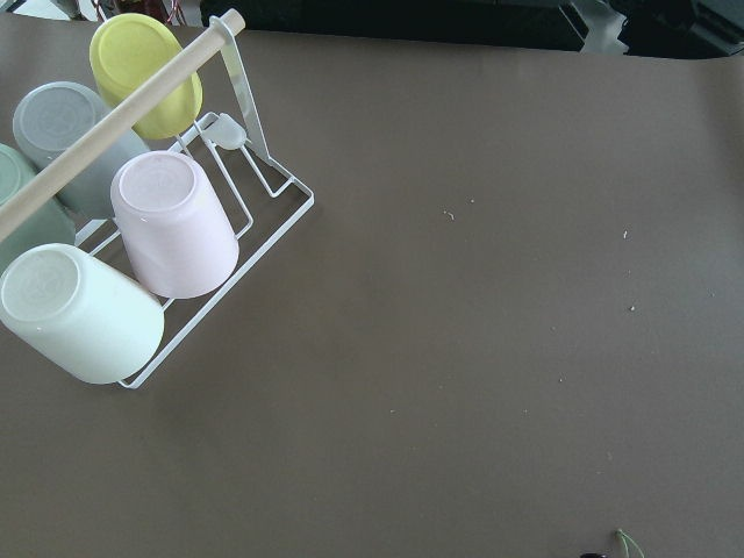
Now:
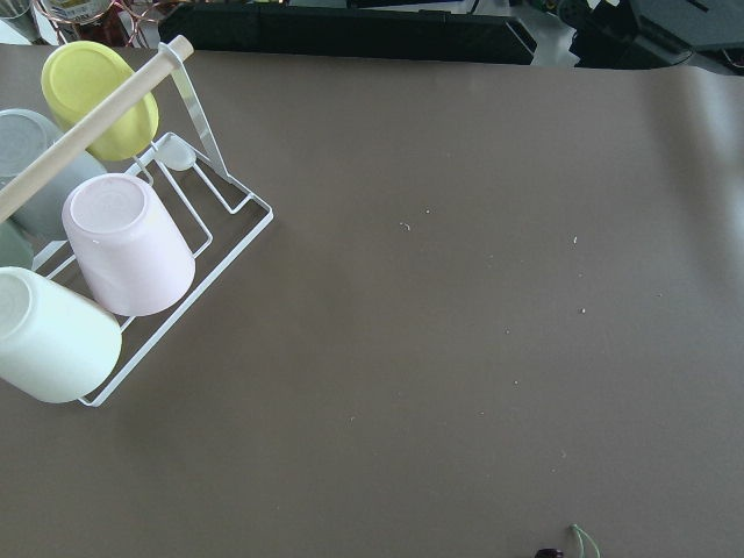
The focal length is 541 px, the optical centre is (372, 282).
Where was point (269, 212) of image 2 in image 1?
[310, 196]
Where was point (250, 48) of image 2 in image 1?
[293, 28]
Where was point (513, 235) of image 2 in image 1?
[560, 227]
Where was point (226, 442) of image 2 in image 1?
[262, 430]
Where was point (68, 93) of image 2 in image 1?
[116, 67]
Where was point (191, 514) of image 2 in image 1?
[226, 502]
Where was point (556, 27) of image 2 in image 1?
[604, 14]
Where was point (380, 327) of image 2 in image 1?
[421, 318]
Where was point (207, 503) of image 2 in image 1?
[243, 492]
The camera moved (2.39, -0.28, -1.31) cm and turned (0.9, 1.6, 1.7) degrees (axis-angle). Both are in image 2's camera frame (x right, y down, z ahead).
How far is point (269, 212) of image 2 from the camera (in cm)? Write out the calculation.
Same point in image 1: (310, 196)
Lens distortion: small
Without the rotation = (310, 196) rotated by (-0.9, -1.6, -1.7) degrees = (292, 206)
Shift in x = 292 - 269 = 23 px
Pixels from centre = 292 - 372 = -80 px
Depth = (focal length × move right - pixels from centre × move ahead) / shift = (541 × 2.39 - (-80) × (-1.31)) / 23 = (1292.99 - 104.8) / 23 = 1188.19 / 23 = 51.7 cm
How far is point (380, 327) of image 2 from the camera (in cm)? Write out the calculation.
Same point in image 1: (421, 318)
Lens distortion: small
Without the rotation = (421, 318) rotated by (-0.9, -1.6, -1.7) degrees = (407, 325)
Shift in x = 407 - 380 = 27 px
Pixels from centre = 407 - 372 = 35 px
Depth = (focal length × move right - pixels from centre × move ahead) / shift = (541 × 2.39 - 35 × (-1.31)) / 27 = (1292.99 - (-45.85)) / 27 = 1338.84 / 27 = 49.6 cm
